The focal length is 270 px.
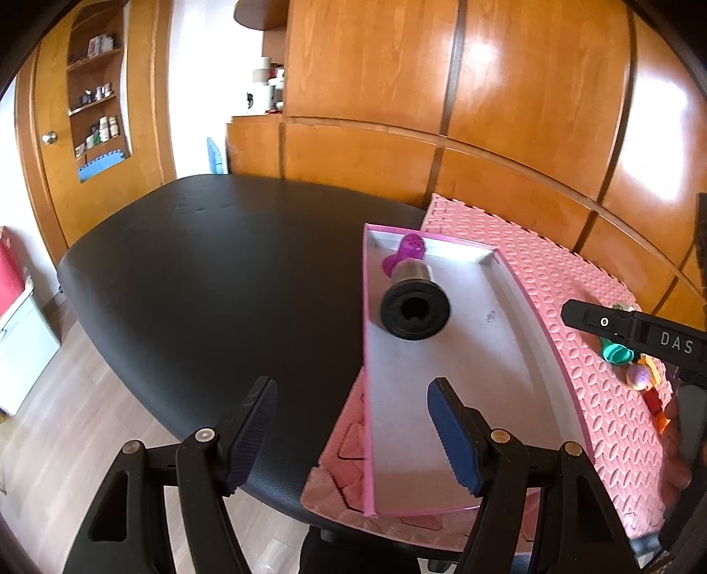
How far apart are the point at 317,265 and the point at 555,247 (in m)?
0.513

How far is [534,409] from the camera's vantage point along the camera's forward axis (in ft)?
0.633

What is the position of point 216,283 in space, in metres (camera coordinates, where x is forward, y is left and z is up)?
(0.322, 0.176, 0.031)

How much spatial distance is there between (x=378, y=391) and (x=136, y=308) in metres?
0.329

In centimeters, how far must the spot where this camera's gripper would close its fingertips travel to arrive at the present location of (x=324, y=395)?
10.0

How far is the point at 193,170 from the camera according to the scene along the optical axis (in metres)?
1.362

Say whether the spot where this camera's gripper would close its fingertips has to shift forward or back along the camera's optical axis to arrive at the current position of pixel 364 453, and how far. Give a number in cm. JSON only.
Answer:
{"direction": "forward", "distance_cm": 3.5}

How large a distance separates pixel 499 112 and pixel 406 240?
40.1cm

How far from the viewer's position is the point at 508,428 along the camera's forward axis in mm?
180

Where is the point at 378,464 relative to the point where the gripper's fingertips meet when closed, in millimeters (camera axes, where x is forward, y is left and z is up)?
(27, -18, -69)

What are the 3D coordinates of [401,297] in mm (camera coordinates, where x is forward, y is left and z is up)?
(214, -40, 8)

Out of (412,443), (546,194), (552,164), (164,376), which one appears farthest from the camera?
(546,194)

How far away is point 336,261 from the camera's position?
36.7cm

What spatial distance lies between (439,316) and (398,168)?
17.93 inches

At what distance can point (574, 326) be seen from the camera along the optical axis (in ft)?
0.428

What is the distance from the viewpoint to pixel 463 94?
0.379m

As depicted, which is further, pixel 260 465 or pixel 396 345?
pixel 396 345

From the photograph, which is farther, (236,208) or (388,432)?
(236,208)

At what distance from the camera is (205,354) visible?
9.64 inches

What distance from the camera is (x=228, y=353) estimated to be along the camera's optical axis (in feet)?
0.814

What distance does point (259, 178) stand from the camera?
2.105 ft

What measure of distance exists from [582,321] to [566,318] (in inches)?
0.56

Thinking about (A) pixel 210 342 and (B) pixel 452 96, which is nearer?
(A) pixel 210 342

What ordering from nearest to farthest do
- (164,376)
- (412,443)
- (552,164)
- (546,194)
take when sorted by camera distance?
1. (412,443)
2. (164,376)
3. (552,164)
4. (546,194)

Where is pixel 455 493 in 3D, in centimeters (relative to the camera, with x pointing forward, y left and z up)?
(14.3, -7.0, -12.6)

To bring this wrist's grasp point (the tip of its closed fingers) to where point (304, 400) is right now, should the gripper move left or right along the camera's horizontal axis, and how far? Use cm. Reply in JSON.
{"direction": "left", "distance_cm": 3.9}

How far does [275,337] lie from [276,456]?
122mm
